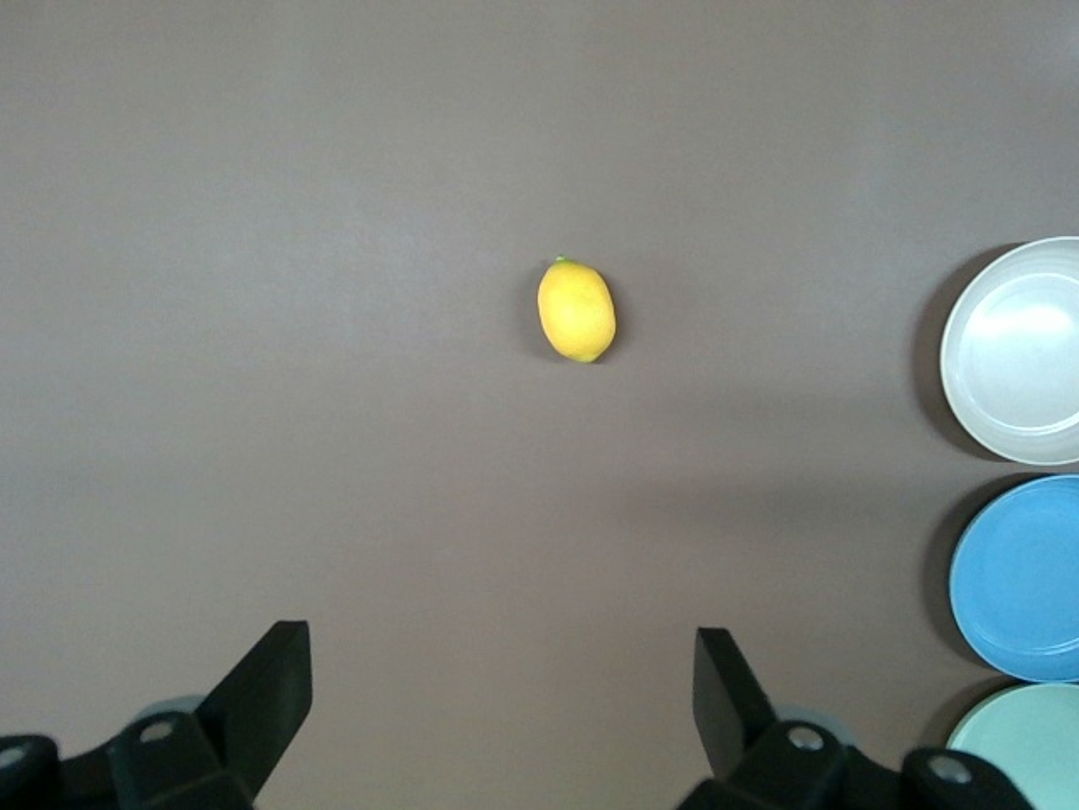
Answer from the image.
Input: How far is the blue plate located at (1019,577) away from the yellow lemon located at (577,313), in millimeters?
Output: 476 mm
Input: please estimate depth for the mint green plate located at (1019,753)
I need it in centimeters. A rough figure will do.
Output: 61 cm
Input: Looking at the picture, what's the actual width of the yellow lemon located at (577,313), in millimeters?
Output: 74 mm
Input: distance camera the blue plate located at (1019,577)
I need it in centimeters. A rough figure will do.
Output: 60 cm
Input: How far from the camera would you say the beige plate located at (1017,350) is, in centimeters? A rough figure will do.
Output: 57 cm
